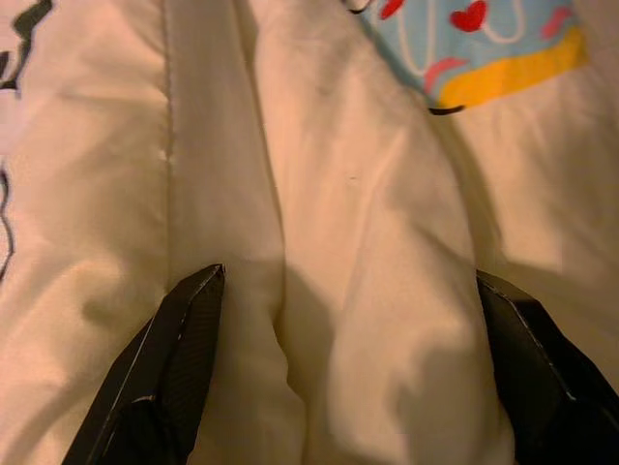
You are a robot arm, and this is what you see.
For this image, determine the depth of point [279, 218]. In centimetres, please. 12.1
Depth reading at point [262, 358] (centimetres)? 9.7
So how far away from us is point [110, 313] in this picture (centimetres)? 8.8
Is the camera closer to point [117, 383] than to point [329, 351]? Yes.
